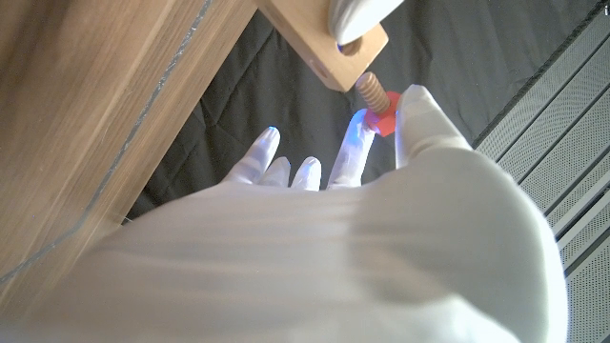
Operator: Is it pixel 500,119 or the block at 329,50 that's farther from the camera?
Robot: Pixel 500,119 is further.
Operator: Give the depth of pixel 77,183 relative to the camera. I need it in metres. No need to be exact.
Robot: Roughly 0.27 metres.
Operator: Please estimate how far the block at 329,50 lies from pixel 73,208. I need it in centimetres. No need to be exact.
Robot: It's about 40 centimetres.
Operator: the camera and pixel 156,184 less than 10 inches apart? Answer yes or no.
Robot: No
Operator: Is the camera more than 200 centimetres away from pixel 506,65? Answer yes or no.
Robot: No
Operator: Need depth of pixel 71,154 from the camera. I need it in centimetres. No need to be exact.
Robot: About 22 centimetres from the camera.
